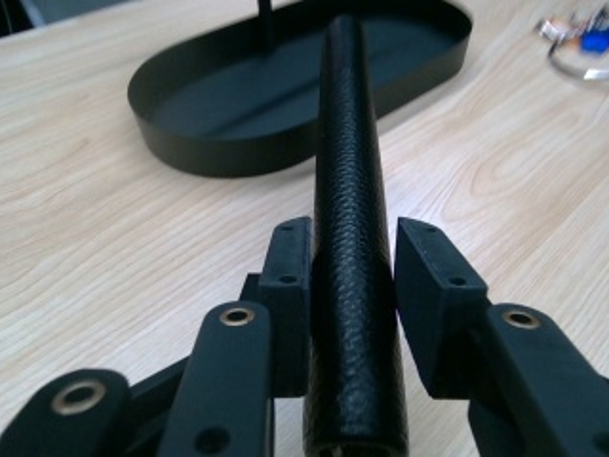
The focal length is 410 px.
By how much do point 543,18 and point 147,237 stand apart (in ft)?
1.421

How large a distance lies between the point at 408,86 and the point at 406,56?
81 millimetres

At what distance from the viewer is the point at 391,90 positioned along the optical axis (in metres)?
0.288

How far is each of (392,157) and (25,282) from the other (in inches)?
8.78

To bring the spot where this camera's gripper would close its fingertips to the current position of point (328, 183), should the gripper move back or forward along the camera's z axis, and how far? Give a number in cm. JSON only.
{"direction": "forward", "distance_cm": 2.4}

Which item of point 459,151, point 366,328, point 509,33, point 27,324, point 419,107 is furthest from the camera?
point 509,33

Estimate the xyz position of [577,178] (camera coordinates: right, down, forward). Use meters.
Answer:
(0.169, -0.031, 0.250)

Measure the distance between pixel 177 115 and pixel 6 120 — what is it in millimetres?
132

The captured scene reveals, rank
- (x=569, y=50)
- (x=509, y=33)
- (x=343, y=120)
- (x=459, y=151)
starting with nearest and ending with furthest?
(x=343, y=120) → (x=459, y=151) → (x=569, y=50) → (x=509, y=33)

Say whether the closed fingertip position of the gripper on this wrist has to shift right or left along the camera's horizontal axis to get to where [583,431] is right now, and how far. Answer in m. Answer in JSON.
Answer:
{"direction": "right", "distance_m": 0.020}

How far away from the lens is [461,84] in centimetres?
32.9

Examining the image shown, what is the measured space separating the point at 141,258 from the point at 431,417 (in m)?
0.161

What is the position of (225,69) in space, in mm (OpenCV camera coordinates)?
(-68, -137, 357)

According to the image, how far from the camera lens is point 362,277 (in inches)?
3.77

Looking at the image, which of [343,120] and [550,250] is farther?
[550,250]

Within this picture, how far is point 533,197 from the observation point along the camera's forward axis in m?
0.241

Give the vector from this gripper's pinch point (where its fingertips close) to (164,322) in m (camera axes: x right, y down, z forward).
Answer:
(-0.078, 0.037, 0.083)

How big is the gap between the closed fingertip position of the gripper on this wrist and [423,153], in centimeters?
18.3

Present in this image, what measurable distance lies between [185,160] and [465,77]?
237 millimetres

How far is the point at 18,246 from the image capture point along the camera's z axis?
9.11 inches

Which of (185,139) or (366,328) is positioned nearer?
(366,328)

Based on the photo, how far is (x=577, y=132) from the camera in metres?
0.281

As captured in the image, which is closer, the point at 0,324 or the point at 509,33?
the point at 0,324

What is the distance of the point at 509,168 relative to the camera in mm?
259

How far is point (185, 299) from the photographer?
0.204 metres

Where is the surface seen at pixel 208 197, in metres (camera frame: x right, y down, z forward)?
(-0.058, -0.019, 0.253)

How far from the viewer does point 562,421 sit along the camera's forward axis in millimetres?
49
